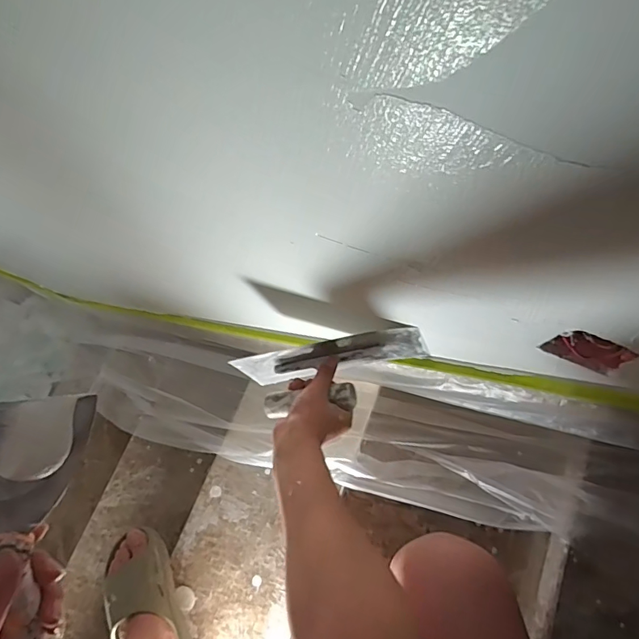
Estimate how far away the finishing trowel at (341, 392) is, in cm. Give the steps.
Edge pixels: (233, 366), (419, 330)
Physical span ~ 25.2 cm
Apparent span = sqrt((419 - 233)**2 + (366 - 330)**2) = 189 px
Focal length ~ 450 px
Distance = focal length * physical span / apparent span = 450 * 25.2 / 189 = 60.0 cm
